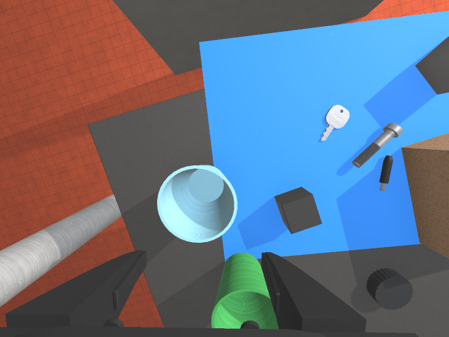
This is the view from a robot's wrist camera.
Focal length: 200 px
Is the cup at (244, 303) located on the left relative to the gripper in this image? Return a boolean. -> False
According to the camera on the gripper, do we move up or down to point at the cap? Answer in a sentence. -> In this camera frame, the fingers aim at the cap once they move down.
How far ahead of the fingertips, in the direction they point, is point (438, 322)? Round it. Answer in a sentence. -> The gripper's remaining advance to be level with point (438, 322) is 18cm.
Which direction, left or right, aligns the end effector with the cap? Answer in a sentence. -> Aligning the TCP with the cap requires a shift to the right.
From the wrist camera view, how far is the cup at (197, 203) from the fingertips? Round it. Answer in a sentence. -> The Euclidean distance from the gripper fingertips to the cup at (197, 203) is 17cm.
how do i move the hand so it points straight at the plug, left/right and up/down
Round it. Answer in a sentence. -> The gripper is lined up with the plug once it moves 22cm right and 2cm up.
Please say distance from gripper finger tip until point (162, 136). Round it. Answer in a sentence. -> Measured from the fingertips, point (162, 136) is 20cm away.
